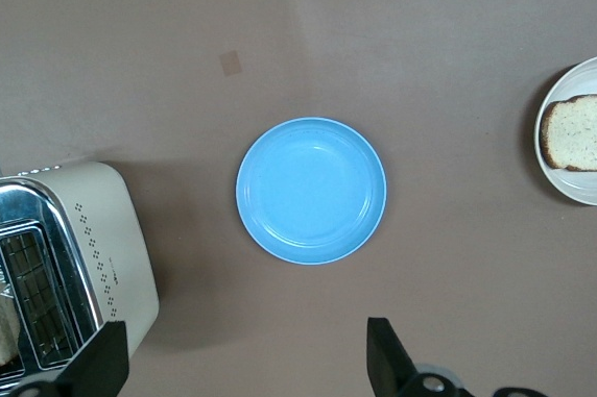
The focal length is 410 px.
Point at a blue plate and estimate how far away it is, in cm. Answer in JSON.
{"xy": [310, 187], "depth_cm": 54.8}
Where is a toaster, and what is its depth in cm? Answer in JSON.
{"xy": [57, 228], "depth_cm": 38.2}
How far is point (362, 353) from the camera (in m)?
0.588
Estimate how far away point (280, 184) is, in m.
0.548
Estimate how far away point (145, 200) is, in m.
0.561
